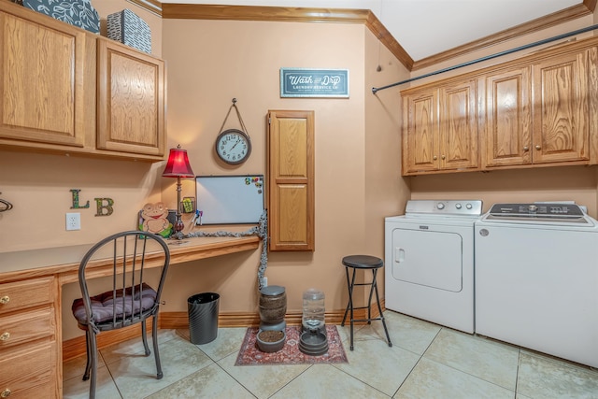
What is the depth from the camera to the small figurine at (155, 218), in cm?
206.2
